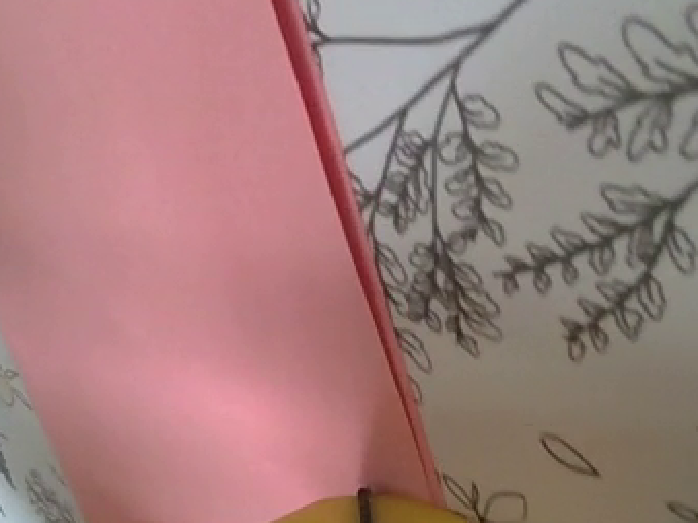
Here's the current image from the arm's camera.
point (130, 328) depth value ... 11.8 cm.
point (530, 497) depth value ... 7.7 cm.
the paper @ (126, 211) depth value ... 10.7 cm.
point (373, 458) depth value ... 9.0 cm.
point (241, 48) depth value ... 8.1 cm.
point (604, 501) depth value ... 7.1 cm.
